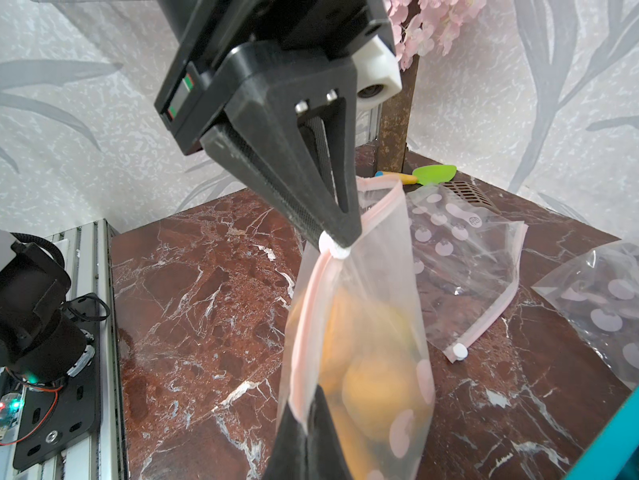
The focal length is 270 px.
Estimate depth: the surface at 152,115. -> About 0.504 meters.
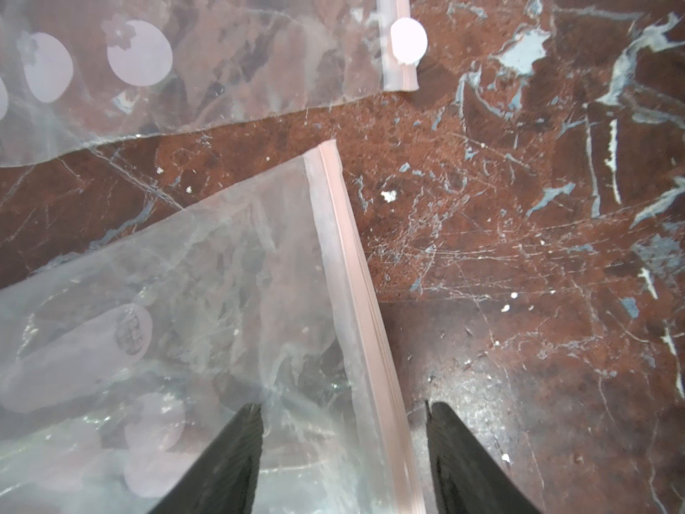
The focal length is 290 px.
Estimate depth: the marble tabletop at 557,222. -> About 0.117 meters.
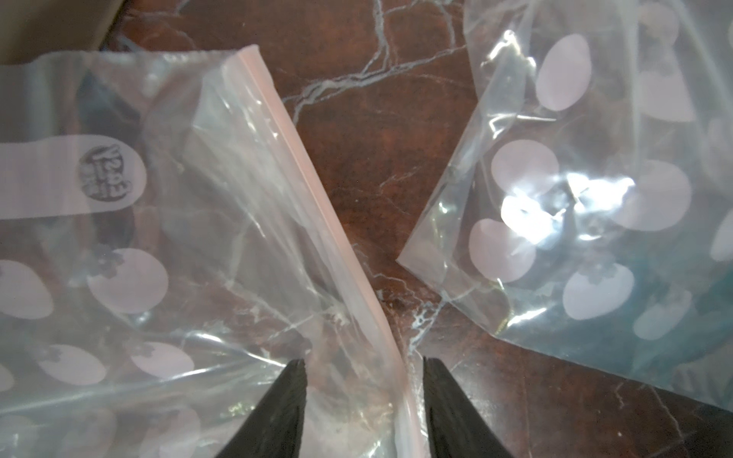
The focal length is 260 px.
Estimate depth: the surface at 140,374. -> About 0.114 meters.
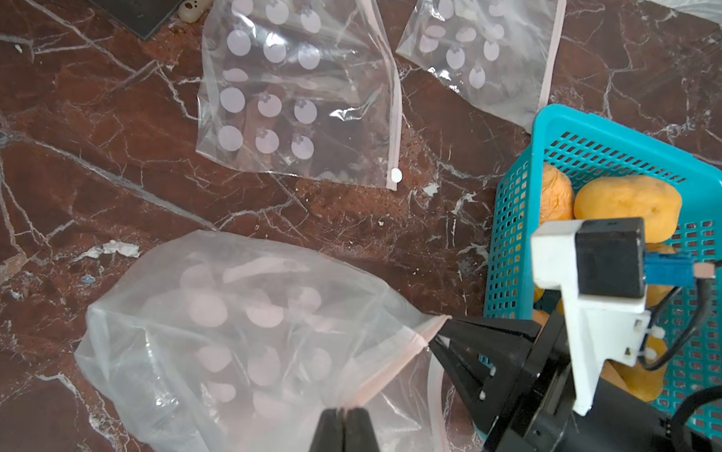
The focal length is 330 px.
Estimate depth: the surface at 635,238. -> About 0.153 meters.
